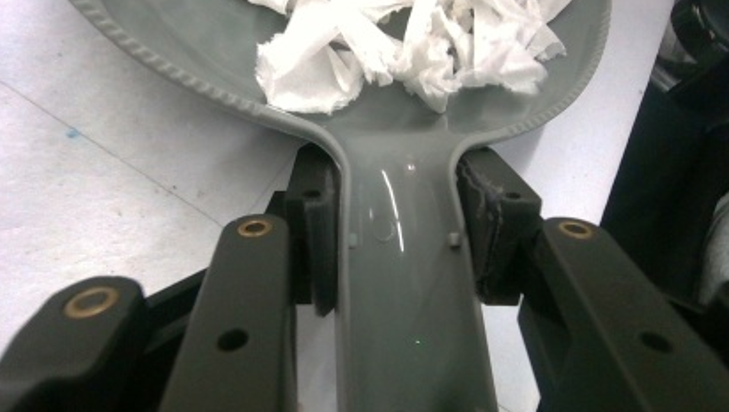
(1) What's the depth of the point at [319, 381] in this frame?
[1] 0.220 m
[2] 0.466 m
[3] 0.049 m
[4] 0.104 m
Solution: [4] 0.104 m
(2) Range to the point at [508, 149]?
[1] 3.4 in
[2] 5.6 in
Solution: [2] 5.6 in
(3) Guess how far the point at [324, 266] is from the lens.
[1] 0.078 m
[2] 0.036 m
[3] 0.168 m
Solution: [1] 0.078 m
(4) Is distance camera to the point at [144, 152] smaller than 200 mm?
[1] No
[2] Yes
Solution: [2] Yes
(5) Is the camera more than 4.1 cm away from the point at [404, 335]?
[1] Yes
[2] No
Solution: [1] Yes
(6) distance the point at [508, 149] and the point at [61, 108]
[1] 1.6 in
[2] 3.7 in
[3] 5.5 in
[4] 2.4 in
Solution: [3] 5.5 in
